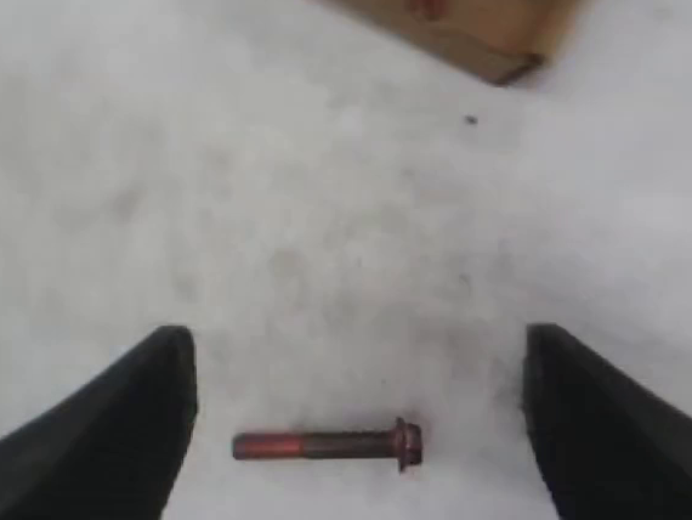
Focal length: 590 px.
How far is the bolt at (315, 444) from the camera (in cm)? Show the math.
True size ≈ 7.7 cm
Edge pixels: (232, 444), (421, 444)
Apparent size = 421 − 232 = 189 px
Distance = focal length × true size / apparent size = 590 × 7.7 / 189 = 24.0 cm
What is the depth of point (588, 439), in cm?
9.4
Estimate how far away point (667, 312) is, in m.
0.262
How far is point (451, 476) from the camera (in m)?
0.251
